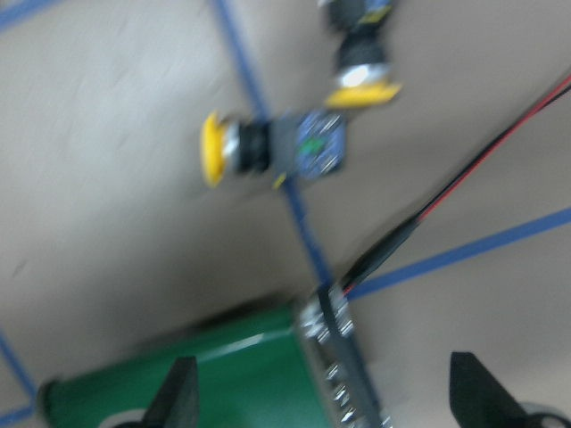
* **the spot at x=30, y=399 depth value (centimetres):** 31.4
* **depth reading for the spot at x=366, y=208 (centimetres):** 26.9
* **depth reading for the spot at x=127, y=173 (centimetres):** 26.7
